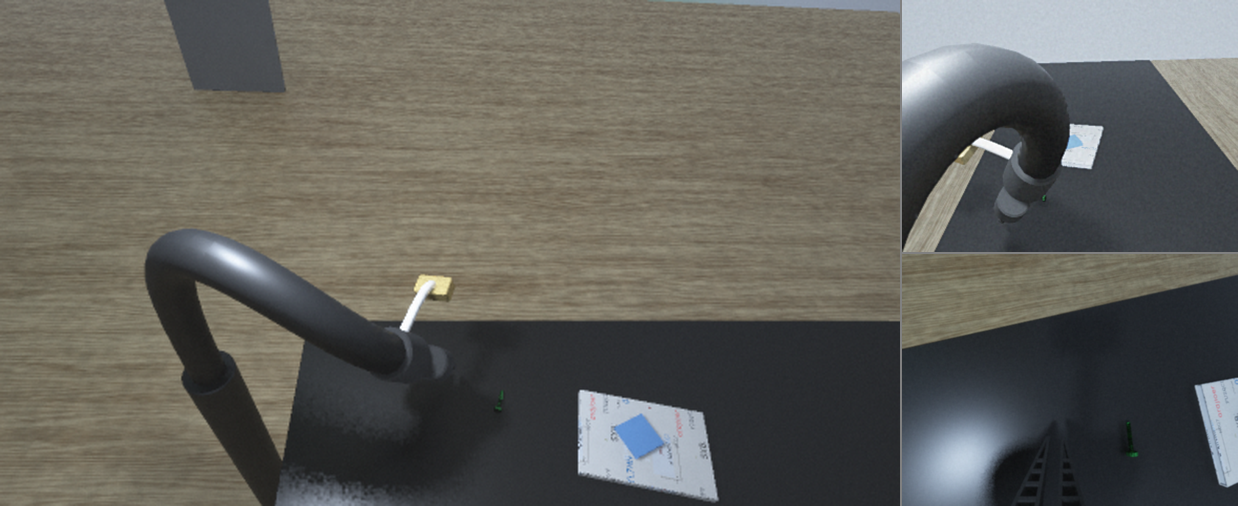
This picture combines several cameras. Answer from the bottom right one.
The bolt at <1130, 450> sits 21.6 cm from the camera.
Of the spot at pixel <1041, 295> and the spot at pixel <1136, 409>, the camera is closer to the spot at pixel <1136, 409>.
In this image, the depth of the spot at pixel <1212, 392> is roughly 27.2 cm.
